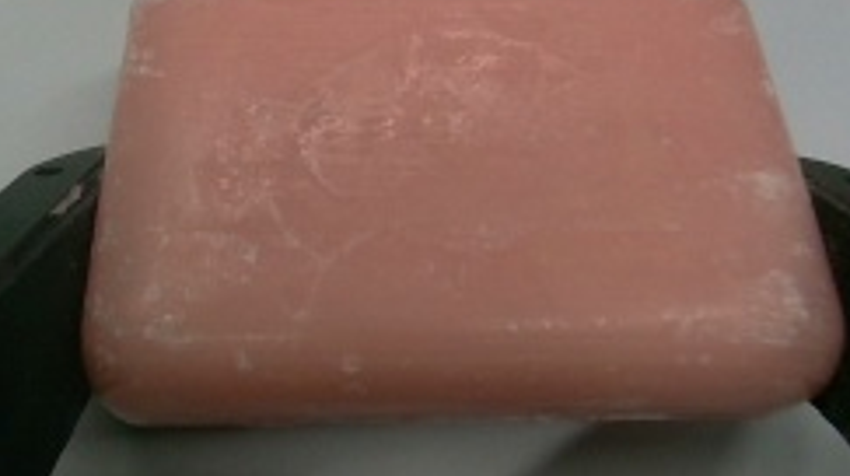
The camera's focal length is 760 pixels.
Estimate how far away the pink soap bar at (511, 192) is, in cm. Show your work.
Real span ≈ 7.0 cm
Edges: (103, 192), (806, 192)
Span in pixels = 806 - 103 = 703 px
Depth = focal length * real span / span in pixels = 760 * 7.0 / 703 = 7.6 cm
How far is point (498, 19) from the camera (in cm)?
8.3
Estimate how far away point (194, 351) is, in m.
0.066
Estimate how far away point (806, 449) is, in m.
0.093
